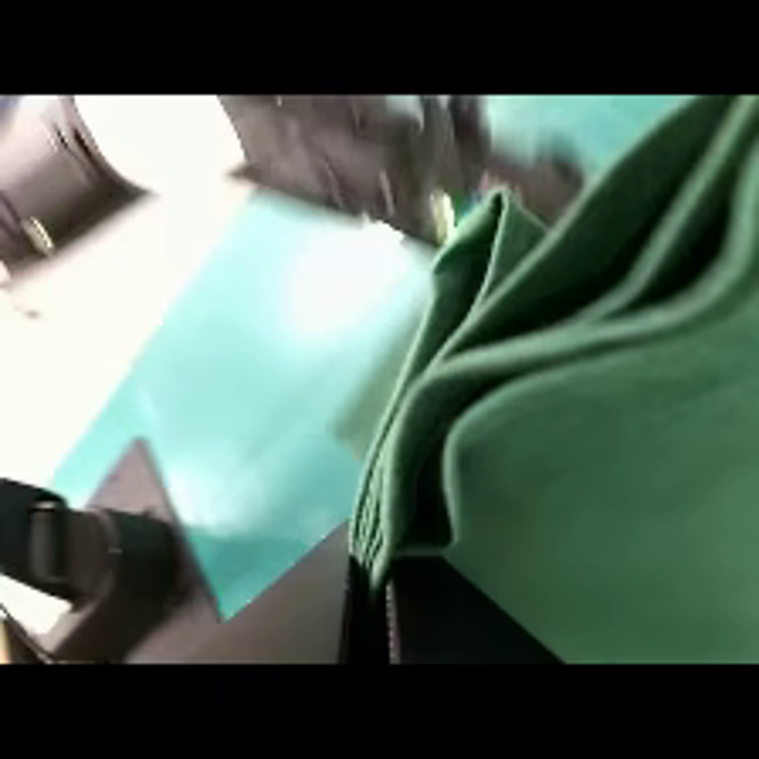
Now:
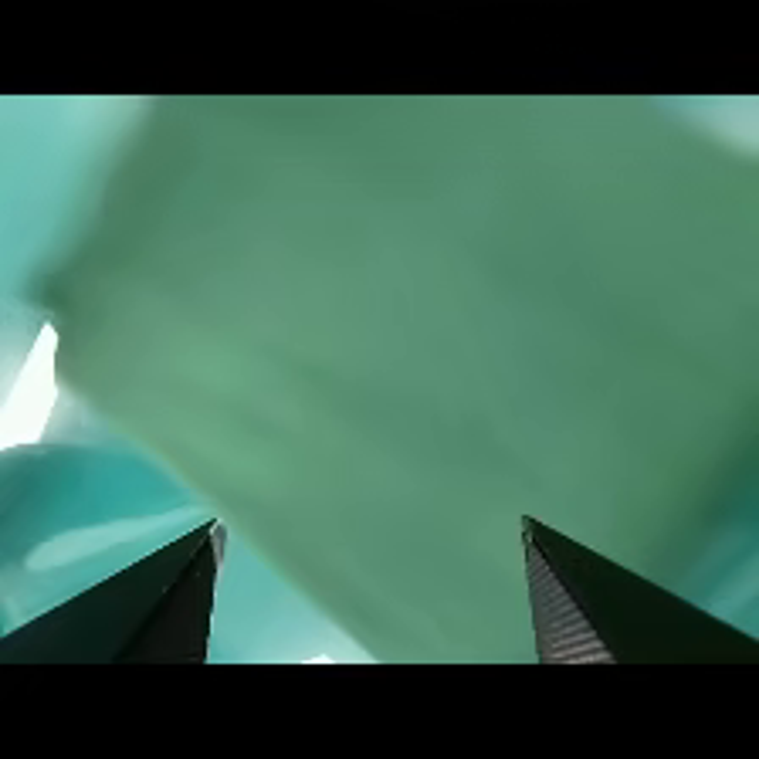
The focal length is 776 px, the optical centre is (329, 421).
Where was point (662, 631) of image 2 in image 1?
on the gripper
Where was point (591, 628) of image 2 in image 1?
on the gripper
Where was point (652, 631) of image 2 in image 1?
on the gripper
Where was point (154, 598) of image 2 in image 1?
on the gripper
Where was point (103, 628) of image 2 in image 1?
on the gripper
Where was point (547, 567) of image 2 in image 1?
on the gripper
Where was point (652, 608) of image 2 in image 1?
on the gripper
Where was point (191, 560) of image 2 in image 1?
on the gripper
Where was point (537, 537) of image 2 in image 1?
on the gripper
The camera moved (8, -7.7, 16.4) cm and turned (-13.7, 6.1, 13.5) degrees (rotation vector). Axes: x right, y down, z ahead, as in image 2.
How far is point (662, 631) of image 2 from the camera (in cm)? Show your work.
Match in image 1: it moves with the camera, so can't triangulate
Depth: about 11.2 cm
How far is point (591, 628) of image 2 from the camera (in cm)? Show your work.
Match in image 1: it moves with the camera, so can't triangulate
Depth: about 12.7 cm
